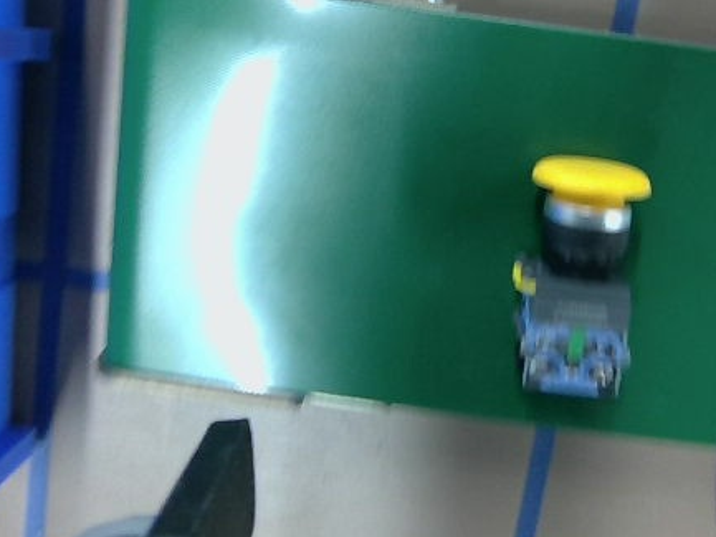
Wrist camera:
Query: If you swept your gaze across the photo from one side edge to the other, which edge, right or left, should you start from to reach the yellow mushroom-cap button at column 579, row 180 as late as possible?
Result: left
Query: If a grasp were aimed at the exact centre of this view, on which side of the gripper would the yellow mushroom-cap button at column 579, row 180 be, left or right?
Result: right
